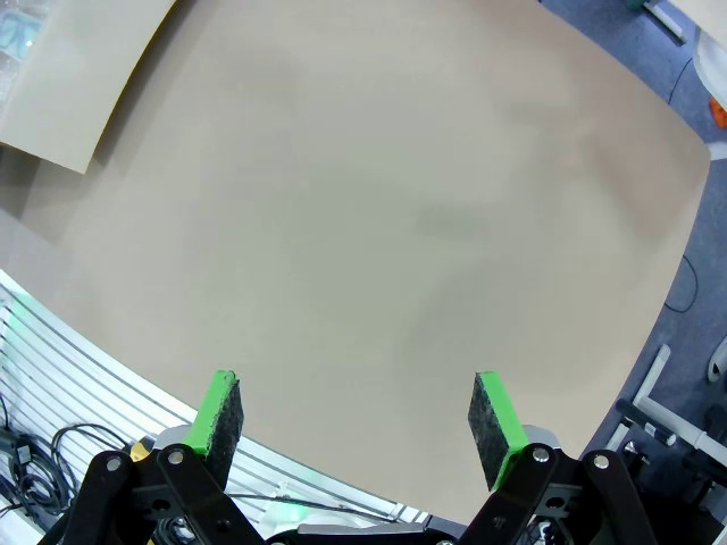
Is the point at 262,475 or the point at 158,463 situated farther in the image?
the point at 262,475

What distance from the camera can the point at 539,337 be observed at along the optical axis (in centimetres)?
42.2

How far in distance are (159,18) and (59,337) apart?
50.8cm

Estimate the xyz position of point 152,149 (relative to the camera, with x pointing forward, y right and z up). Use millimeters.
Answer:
(374, -219, 136)

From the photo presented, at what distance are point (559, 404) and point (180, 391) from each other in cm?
43.6

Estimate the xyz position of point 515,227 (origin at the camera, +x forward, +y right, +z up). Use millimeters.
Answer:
(406, 157, 55)

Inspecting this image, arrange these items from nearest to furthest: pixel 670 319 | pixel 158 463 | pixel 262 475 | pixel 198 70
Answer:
1. pixel 158 463
2. pixel 198 70
3. pixel 262 475
4. pixel 670 319

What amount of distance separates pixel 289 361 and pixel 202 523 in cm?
34.5

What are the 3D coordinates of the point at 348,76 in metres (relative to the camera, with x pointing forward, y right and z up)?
(0.380, -0.016, 0.205)

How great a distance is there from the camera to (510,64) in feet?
1.262

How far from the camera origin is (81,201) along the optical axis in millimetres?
382

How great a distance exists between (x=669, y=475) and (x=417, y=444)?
5.984 feet

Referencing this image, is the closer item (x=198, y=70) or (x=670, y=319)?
(x=198, y=70)

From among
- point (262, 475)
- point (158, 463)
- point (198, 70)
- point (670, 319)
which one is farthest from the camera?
point (670, 319)

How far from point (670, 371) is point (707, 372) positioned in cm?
28.0

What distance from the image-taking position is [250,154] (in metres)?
0.381

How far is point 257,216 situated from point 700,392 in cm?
199.1

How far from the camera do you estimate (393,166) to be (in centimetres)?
39.3

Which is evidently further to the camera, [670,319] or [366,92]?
[670,319]

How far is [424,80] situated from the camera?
1.259ft

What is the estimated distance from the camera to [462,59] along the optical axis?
1.254 feet

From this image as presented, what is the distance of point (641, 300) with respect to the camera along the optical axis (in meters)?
0.425

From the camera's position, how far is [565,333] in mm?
423
